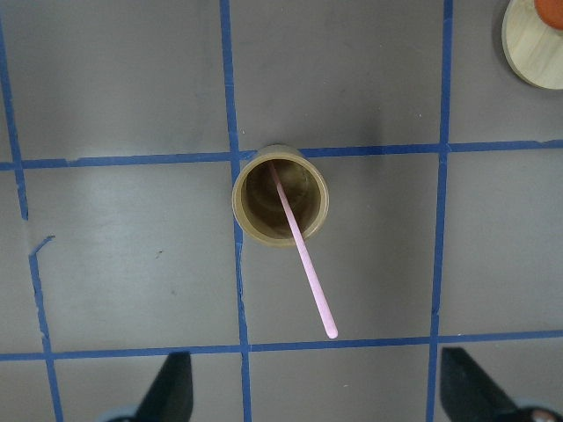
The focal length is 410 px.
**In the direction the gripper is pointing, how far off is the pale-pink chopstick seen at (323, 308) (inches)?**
4.3 inches.

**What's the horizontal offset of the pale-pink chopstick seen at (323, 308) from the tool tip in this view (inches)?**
Right by 0.6 inches.

